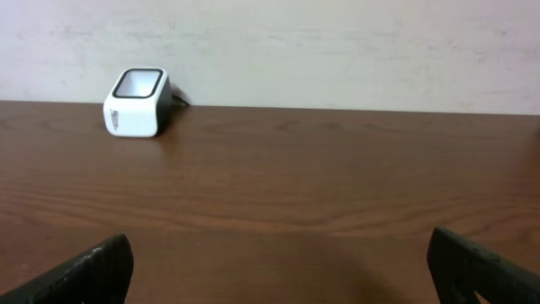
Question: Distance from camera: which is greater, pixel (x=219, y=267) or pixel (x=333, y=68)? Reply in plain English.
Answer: Pixel (x=333, y=68).

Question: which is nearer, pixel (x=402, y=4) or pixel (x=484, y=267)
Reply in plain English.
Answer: Pixel (x=484, y=267), by the look of it.

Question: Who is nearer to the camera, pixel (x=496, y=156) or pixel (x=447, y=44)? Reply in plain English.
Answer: Pixel (x=496, y=156) is the nearer one.

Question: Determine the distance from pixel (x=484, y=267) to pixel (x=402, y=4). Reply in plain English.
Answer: 21.5 in or so.

